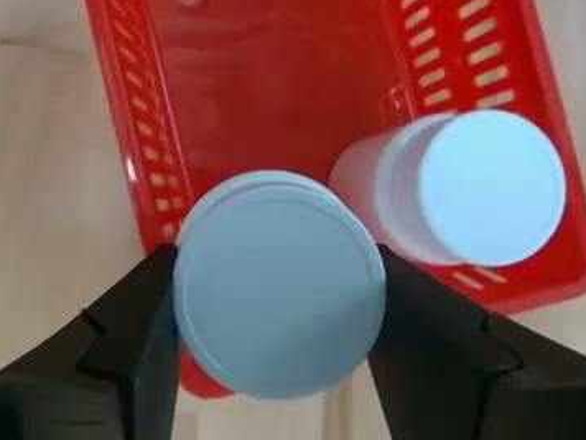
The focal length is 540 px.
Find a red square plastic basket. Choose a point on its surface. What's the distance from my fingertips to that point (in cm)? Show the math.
Where the fingertips would meet: at (282, 275), depth ≈ 10.9 cm
Red square plastic basket: at (311, 14), depth ≈ 19.2 cm
Forward = object depth − fingertip depth = 19.2 − 10.9 = 8.3 cm
Right of the fingertips ≈ 1.9 cm
Down from the fingertips ≈ -8.0 cm
Distance = √(forward² + right² + down²) = √(8.3² + 1.9² + (-8.0)²) = 11.7 cm
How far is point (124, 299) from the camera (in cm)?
7.9
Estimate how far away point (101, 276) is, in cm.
18.3
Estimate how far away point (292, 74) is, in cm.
19.1
